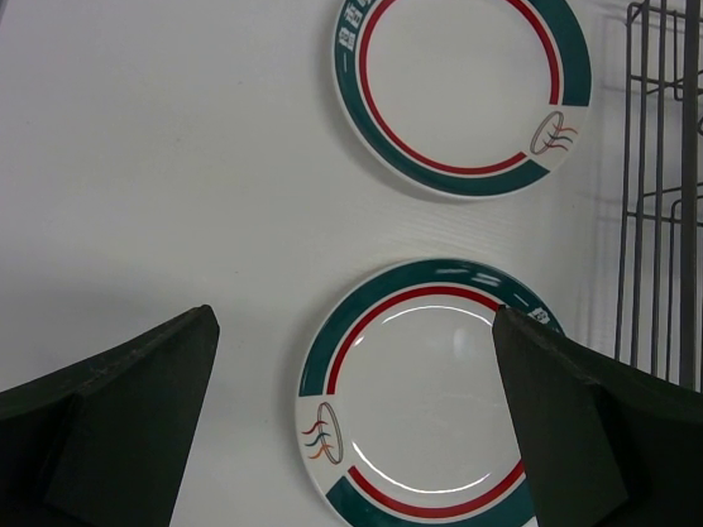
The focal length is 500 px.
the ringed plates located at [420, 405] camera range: 0.343 metres.
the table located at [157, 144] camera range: 0.340 metres.
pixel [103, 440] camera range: 0.089 metres.
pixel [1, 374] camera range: 0.316 metres.
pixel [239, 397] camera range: 0.331 metres.
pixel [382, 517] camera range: 0.327 metres.
